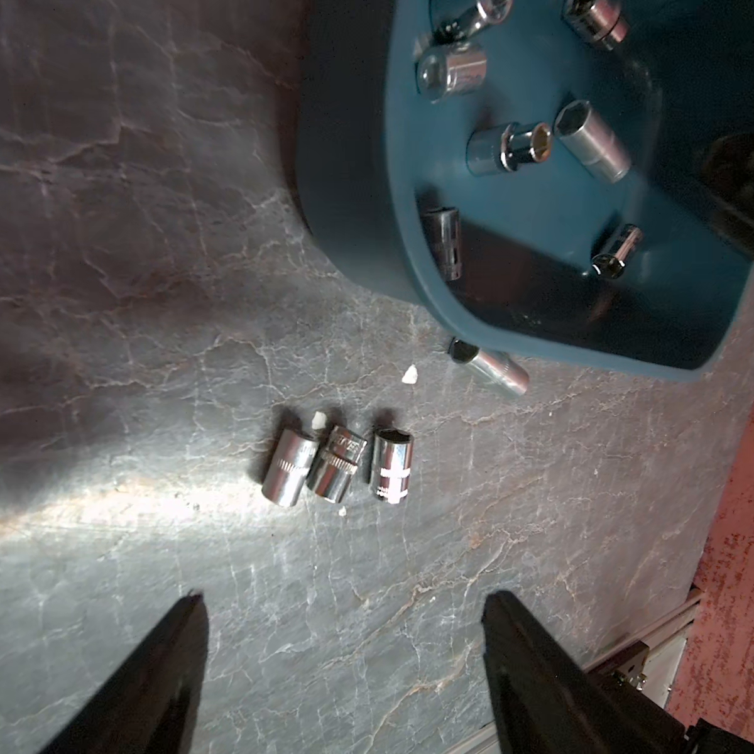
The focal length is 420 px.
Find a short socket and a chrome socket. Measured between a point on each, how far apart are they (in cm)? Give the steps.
Short socket: at (297, 446), depth ≈ 14.9 cm
Chrome socket: at (502, 147), depth ≈ 16.1 cm
Difference across the image ≈ 13.0 cm
Depth difference = 16.1 − 14.9 = 1.2 cm
Straight-line distance = √(difference across the image² + depth difference²) = √(13.0² + 1.2²) = 13.1 cm
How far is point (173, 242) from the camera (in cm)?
12.3
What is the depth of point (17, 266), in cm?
10.5
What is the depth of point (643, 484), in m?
0.384
